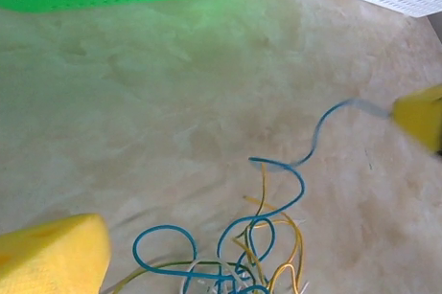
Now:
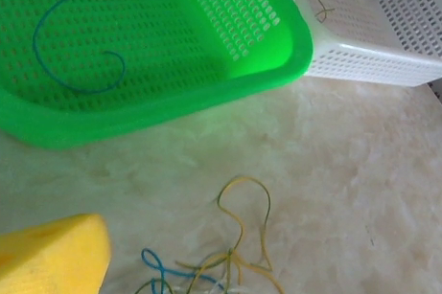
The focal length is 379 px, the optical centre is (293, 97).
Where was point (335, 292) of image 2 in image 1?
[332, 211]
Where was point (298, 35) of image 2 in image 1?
out of view
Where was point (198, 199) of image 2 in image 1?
[192, 97]
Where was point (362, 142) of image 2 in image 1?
[365, 64]
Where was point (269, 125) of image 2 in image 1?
[271, 30]
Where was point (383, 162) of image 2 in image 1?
[383, 88]
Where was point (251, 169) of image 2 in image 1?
[250, 74]
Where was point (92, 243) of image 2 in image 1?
on the gripper
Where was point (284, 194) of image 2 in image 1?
[284, 105]
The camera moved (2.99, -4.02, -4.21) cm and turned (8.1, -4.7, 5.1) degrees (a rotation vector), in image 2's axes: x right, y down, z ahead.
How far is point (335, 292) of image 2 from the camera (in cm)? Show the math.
Match in image 1: (332, 211)
Lens distortion: small
Without the rotation = (332, 211) rotated by (-8.1, 4.7, -5.1) degrees = (380, 269)
Disparity in x = 380 − 335 = 45 px
Pixels from centre = 380 − 293 = 87 px
Depth = (focal length × move right − pixels from centre × move ahead) ÷ disparity = (379 × 2.99 − 87 × (-4.21)) ÷ 45 = (1133.21 − (-366.27)) ÷ 45 = 1499.48 ÷ 45 = 33.3 cm
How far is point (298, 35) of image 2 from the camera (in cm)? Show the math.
Match in image 1: out of view, so can't triangulate
Depth by eye ≈ 34.2 cm
